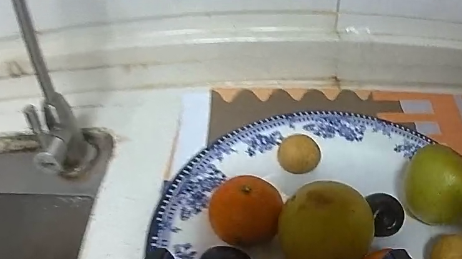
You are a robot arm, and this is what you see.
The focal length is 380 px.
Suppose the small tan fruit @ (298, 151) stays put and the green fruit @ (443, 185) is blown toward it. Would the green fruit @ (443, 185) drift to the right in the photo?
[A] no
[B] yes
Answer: A
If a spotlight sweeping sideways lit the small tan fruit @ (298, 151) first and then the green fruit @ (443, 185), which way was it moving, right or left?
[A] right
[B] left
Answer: A
